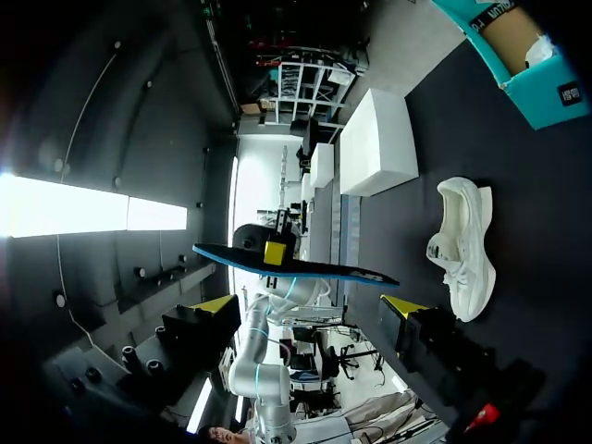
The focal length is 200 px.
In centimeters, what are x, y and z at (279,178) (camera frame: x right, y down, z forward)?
(-77.8, -125.1, 485.0)

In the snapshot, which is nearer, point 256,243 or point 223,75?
point 256,243

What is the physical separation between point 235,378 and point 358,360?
9.155 ft

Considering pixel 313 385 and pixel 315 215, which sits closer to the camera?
pixel 315 215

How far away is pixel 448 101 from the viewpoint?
1.078 feet

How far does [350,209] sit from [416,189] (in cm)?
62.9

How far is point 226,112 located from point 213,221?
2.824 meters

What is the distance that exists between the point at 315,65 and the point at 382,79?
120.0cm

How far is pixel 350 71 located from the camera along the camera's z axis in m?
2.423

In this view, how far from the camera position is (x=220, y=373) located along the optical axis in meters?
3.198

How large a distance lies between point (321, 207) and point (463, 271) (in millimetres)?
1787

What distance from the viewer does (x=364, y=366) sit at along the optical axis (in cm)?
219.5

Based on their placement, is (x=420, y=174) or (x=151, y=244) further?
(x=151, y=244)

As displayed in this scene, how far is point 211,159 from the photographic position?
459.1 centimetres

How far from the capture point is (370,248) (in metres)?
0.855

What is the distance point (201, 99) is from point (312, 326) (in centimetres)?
470.9

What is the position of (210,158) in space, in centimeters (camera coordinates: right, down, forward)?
(-272.6, -188.9, 458.5)

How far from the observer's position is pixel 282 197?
405.4 cm

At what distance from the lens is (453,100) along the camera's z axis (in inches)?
12.14

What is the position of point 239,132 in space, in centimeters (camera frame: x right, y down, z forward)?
(-195.4, -261.4, 464.8)

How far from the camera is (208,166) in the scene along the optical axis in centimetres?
458.8

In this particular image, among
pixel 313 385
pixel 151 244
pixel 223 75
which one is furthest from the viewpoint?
pixel 313 385

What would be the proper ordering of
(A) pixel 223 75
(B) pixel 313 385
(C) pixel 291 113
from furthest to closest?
(C) pixel 291 113
(B) pixel 313 385
(A) pixel 223 75
